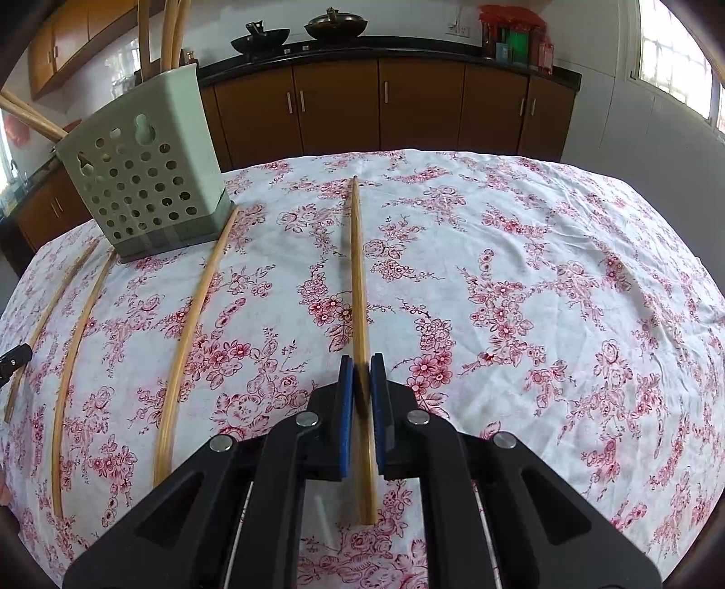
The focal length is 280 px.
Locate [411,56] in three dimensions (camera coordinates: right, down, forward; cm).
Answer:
(21.3, -102.3, 86.5)

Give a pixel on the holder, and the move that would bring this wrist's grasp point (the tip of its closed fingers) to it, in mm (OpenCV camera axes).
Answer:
(149, 181), offset (-156, -118, 18)

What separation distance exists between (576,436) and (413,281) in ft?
0.419

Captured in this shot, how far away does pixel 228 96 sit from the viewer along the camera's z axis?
90.5 cm

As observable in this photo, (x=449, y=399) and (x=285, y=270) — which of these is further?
(x=285, y=270)

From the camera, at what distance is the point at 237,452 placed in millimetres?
60

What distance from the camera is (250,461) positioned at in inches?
2.37

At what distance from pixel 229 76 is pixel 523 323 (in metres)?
1.360

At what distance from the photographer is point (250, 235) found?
0.199 m

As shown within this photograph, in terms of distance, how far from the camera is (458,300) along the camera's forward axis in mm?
152

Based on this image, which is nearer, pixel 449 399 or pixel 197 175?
pixel 449 399

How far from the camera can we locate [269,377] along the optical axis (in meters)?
0.125

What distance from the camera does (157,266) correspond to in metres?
0.185

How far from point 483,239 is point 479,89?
4.283 ft

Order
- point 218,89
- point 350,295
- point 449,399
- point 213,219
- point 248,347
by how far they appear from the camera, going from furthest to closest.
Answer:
point 218,89, point 213,219, point 350,295, point 248,347, point 449,399

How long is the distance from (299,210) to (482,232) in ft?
0.477

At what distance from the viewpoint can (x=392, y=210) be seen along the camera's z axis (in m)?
0.213

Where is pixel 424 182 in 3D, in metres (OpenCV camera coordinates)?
(0.058, -0.105, 0.245)
